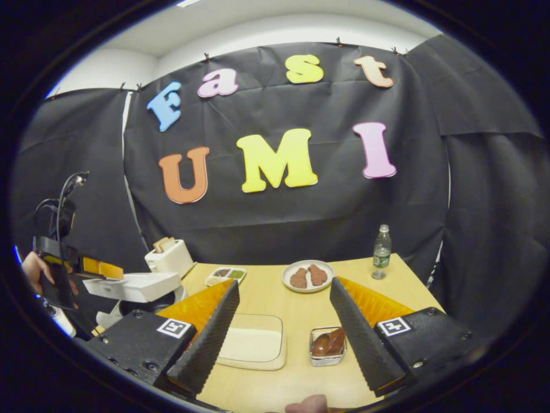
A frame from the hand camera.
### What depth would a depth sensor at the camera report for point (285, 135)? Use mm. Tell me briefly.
I'd say 813 mm.

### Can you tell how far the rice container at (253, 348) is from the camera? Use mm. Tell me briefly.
It's roughly 326 mm from the lens.

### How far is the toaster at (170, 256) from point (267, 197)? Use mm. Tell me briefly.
Close to 543 mm.

